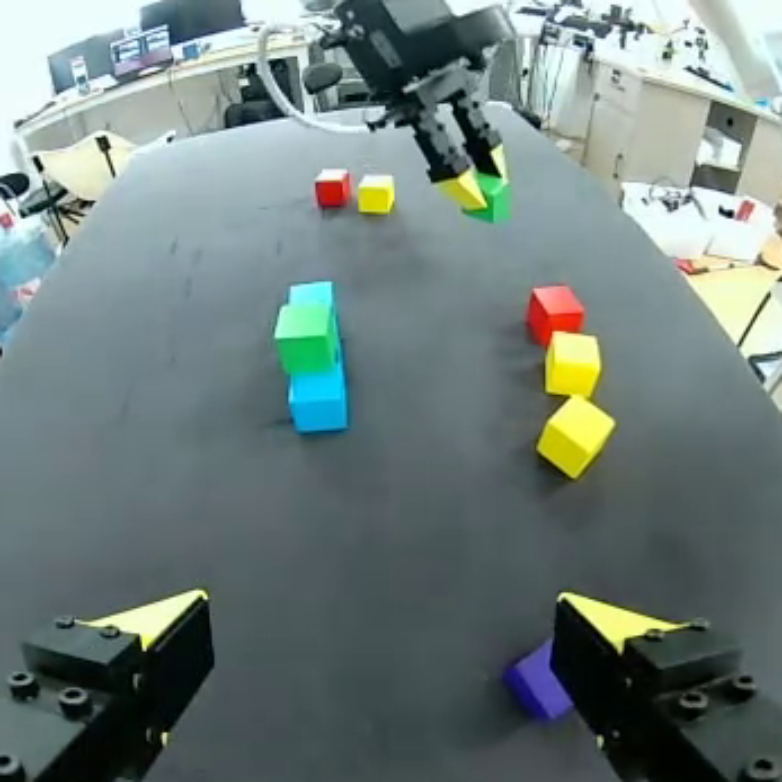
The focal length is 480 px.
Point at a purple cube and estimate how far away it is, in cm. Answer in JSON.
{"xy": [530, 677], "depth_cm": 17.3}
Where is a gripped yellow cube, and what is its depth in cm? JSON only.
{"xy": [375, 190], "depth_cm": 42.9}
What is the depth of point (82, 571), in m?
0.237
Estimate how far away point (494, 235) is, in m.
0.418
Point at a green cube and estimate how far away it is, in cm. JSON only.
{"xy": [305, 332], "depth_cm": 25.7}
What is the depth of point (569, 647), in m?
0.092
